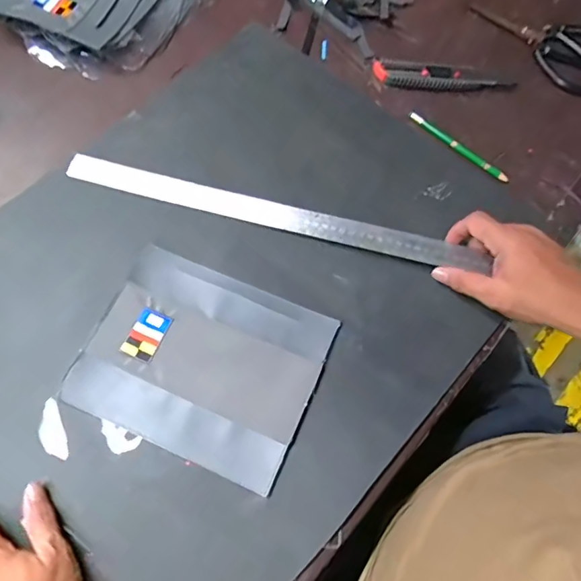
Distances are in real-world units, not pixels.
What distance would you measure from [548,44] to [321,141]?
0.338m

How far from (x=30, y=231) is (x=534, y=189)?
0.562m

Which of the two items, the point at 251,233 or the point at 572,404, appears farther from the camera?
the point at 572,404

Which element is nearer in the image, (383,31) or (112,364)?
(112,364)

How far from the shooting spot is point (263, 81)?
1.974ft

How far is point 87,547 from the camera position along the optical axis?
0.406m

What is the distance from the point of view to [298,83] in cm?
60.4

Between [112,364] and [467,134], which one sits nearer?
[112,364]

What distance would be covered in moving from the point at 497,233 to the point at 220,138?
0.332m

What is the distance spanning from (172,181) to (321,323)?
0.781ft

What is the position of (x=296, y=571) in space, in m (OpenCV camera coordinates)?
(0.005, 0.233, 0.401)

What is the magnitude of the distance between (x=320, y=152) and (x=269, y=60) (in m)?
0.158

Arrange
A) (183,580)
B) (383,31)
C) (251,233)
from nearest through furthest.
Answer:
(183,580) < (251,233) < (383,31)

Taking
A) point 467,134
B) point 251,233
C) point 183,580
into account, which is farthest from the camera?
point 467,134

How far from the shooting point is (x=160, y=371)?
0.463 meters

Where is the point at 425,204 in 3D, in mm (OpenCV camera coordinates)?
(153, -98, 546)

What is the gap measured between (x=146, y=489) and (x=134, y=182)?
326 millimetres

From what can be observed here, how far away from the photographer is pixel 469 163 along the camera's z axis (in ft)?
1.806

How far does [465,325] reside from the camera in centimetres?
47.9

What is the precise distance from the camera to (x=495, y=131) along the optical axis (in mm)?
577

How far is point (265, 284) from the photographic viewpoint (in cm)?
49.6

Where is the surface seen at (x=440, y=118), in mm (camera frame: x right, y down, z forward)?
(178, -205, 575)

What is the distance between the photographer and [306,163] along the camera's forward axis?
1.856 feet
